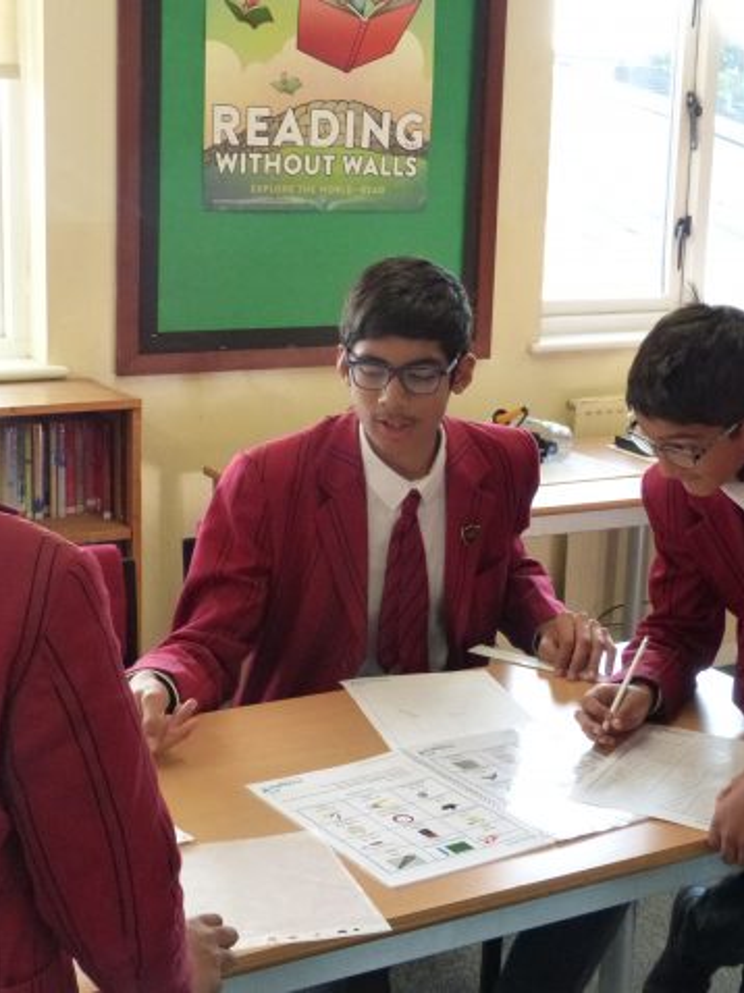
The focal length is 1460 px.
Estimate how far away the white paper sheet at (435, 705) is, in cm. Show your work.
Edge pixels: (343, 684), (527, 720)
Real size across the view ≈ 25.5 cm
Size in pixels = √((527 - 343)² + (720 - 684)²) = 187 px
Distance from the camera = focal length · real size / size in pixels = 1460 · 25.5 / 187 = 199.1 cm
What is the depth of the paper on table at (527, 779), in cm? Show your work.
Edge pixels: (416, 752), (637, 820)
Real size across the view ≈ 28.2 cm
Size in pixels = √((637 - 416)² + (820 - 752)²) = 231 px
Distance from the camera = focal length · real size / size in pixels = 1460 · 28.2 / 231 = 178.2 cm
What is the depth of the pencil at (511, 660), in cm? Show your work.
Edge pixels: (469, 649), (552, 667)
Real size across the view ≈ 12.6 cm
Size in pixels = √((552 - 469)² + (667 - 649)²) = 85 px
Distance from the camera = focal length · real size / size in pixels = 1460 · 12.6 / 85 = 216.4 cm
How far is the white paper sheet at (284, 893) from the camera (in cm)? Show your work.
Edge pixels: (184, 910), (364, 890)
Real size across the view ≈ 18.2 cm
Size in pixels = √((364 - 184)² + (910 - 890)²) = 181 px
Distance from the camera = focal length · real size / size in pixels = 1460 · 18.2 / 181 = 146.8 cm
